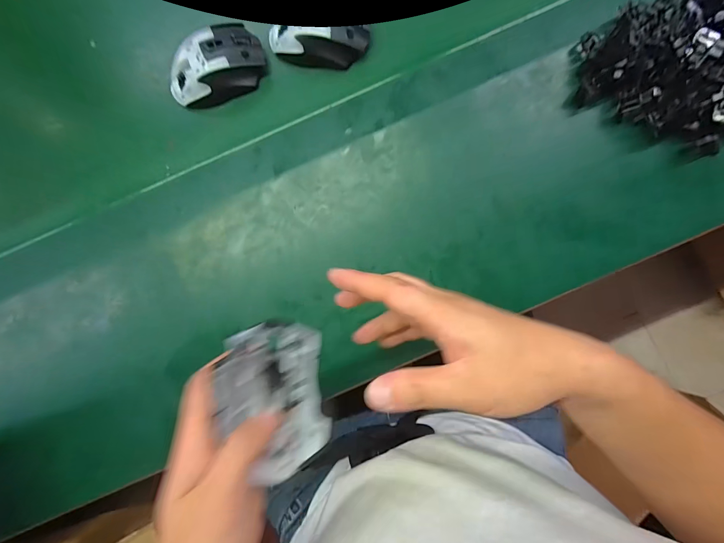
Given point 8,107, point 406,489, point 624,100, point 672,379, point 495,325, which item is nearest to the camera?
point 495,325

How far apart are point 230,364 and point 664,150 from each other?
0.477m

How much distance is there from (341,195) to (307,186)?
0.128ft

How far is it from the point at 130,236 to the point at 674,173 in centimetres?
60.7

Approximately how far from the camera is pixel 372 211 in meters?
0.378

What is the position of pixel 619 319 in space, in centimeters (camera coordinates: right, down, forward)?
(79.0, 14.7, 102.8)

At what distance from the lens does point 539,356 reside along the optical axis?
0.205 m

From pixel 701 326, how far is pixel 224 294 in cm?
130.0

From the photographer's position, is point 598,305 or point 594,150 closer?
point 594,150

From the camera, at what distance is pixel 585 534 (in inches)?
8.29

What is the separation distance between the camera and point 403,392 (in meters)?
0.216

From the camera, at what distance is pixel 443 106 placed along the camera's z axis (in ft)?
1.210

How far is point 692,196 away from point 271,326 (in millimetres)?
463

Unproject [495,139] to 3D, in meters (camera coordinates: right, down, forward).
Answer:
(0.147, -0.145, 0.368)

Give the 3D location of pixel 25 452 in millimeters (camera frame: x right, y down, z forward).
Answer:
(-416, 224, 415)

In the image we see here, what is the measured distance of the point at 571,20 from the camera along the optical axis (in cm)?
37.6

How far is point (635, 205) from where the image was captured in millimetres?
369

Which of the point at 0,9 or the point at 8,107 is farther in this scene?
the point at 8,107

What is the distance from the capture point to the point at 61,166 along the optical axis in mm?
1062

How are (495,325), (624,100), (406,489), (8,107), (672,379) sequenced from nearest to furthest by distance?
(495,325) → (406,489) → (624,100) → (8,107) → (672,379)

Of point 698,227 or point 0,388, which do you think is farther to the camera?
point 0,388

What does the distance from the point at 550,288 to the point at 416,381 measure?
22.6 cm

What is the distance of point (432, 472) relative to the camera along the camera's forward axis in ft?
1.004
